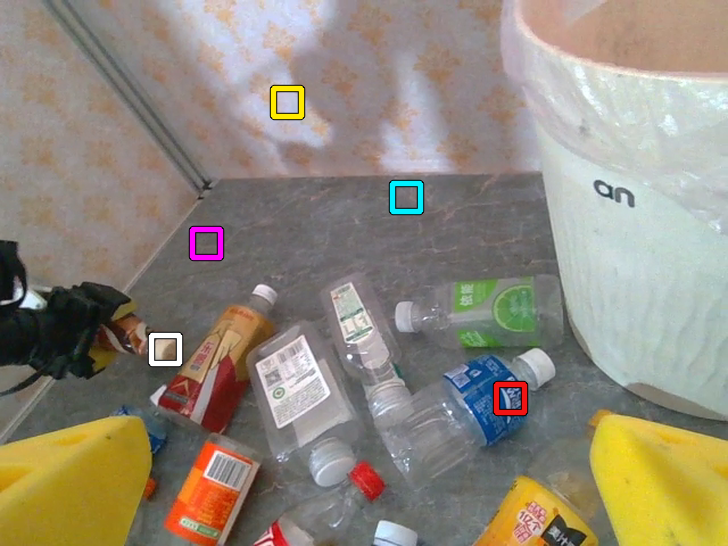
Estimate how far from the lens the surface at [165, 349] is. about 0.531 meters
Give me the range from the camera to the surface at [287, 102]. about 0.684 meters
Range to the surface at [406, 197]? about 0.648 meters
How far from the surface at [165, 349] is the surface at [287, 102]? about 0.403 meters
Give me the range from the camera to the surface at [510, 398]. about 0.358 meters
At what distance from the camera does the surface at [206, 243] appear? about 0.756 meters
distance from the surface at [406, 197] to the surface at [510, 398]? about 0.362 meters
